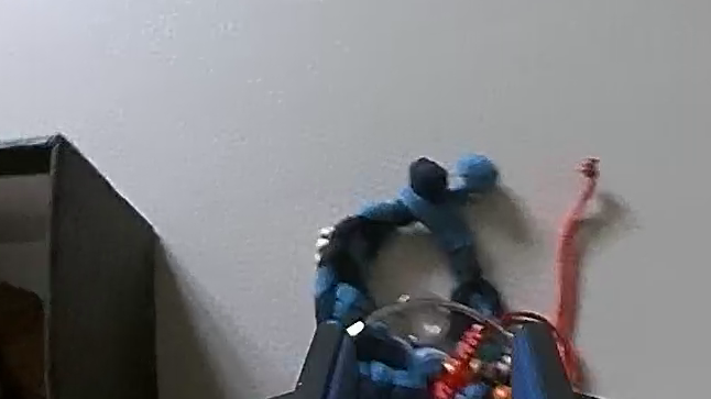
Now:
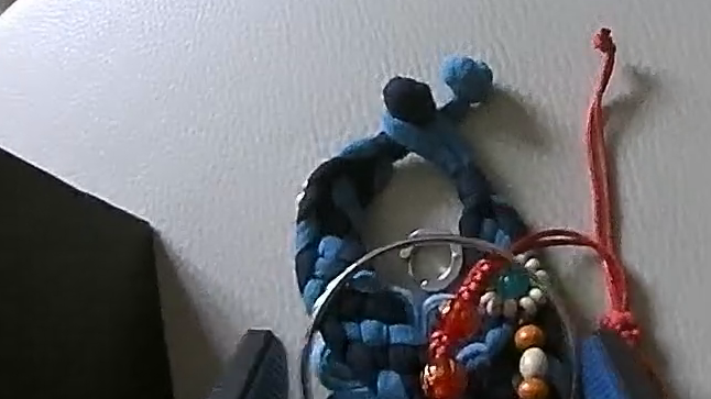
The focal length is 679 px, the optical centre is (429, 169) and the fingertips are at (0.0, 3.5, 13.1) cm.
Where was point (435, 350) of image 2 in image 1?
[440, 398]
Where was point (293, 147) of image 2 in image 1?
[303, 191]
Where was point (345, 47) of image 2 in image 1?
[356, 112]
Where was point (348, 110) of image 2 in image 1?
[357, 170]
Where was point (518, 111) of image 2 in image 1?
[511, 209]
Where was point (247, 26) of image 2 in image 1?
[267, 65]
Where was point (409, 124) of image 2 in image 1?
[426, 201]
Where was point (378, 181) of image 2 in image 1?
[383, 241]
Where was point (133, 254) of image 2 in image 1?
[143, 256]
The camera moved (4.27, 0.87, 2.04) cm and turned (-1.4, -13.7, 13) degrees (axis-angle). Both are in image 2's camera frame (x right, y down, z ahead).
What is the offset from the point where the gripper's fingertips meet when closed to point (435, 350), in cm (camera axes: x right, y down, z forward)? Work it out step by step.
Match in image 1: (440, 398)
Lens distortion: small
Without the rotation = (440, 398) rotated by (1.4, 13.7, -13) degrees = (656, 362)
Shift in x = 656 - 435 = 221 px
Pixels from centre = 656 - 429 = 227 px
Depth = (focal length * move right - pixels from centre * move ahead) / shift = (679 * 4.27 - 227 * 2.04) / 221 = (2899.33 - 463.08) / 221 = 2436.25 / 221 = 11.0 cm
Right of the camera = (x - centre x) * depth / focal length = (435 - 429) * 11.0 / 679 = 0.1 cm
Down from the camera = (y - centre y) * depth / focal length = (350 - 169) * 11.0 / 679 = 2.9 cm
Offset = (right, down, depth) - fingertips = (0.1, 2.9, 11.0) - (0.0, 3.5, 13.1) = (0.1, -0.6, -2.1) cm
Between the fingers? yes
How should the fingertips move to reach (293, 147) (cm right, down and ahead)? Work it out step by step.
Match in image 1: (303, 191)
Lens distortion: small
Without the rotation = (303, 191) rotated by (1.4, 13.7, -13) degrees = (472, 183)
Shift in x = 472 - 293 = 179 px
Pixels from centre = 472 - 429 = 43 px
Depth = (focal length * move right - pixels from centre * move ahead) / shift = (679 * 4.27 - 43 * 2.04) / 179 = (2899.33 - 87.72) / 179 = 2811.61 / 179 = 15.7 cm
Right of the camera = (x - centre x) * depth / focal length = (293 - 429) * 15.7 / 679 = -3.1 cm
Down from the camera = (y - centre y) * depth / focal length = (147 - 169) * 15.7 / 679 = -0.5 cm
Offset = (right, down, depth) - fingertips = (-3.1, -0.5, 15.7) - (0.0, 3.5, 13.1) = (-3.1, -4.0, 2.6) cm
Between the fingers? no
